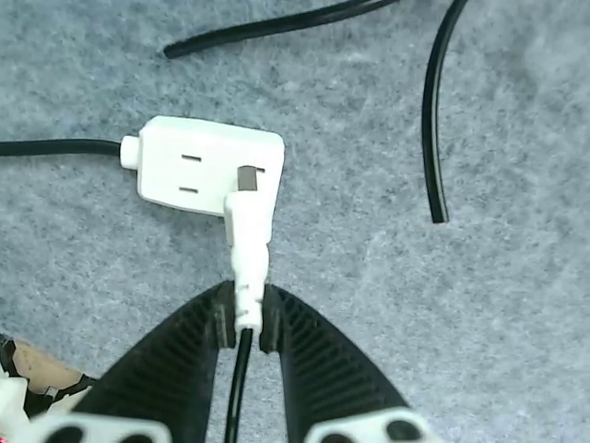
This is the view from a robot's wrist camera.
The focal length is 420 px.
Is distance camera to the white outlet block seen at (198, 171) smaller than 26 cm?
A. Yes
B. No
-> A
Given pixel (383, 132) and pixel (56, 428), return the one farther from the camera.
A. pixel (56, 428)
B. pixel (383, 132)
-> B
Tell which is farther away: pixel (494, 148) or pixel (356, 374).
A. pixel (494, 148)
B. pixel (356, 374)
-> A
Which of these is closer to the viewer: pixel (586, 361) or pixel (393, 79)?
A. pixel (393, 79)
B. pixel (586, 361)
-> A
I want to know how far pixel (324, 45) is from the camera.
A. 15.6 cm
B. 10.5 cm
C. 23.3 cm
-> A
